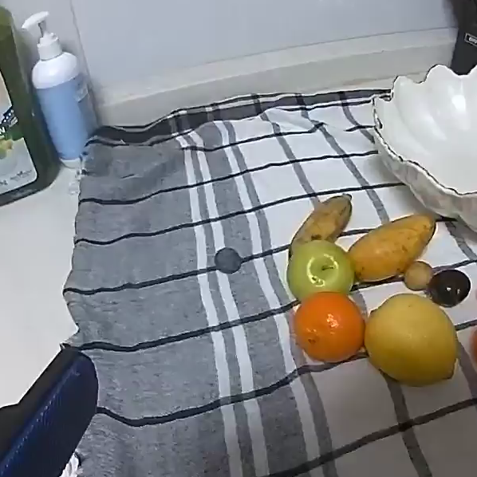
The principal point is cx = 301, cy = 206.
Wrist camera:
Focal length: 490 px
Input: Using a camera-centered coordinate system with x right, y down, z forward, where is the banana, in inches?
Output: (0.8, 0.2, 16.0)
Input: Where would the mango be in the camera's coordinate system (x right, y down, z forward)? Give x, y, z in inches.
Output: (2.7, 1.0, 14.1)
Input: where is the green apple relative to the camera? answer as x, y, z in inches, using x right, y down, z forward.
Output: (0.6, 1.6, 13.5)
Input: Estimate where the lemon is relative to the camera in 3D, returning x, y, z in inches with axes x right, y down, z forward.
Output: (2.6, 2.9, 11.1)
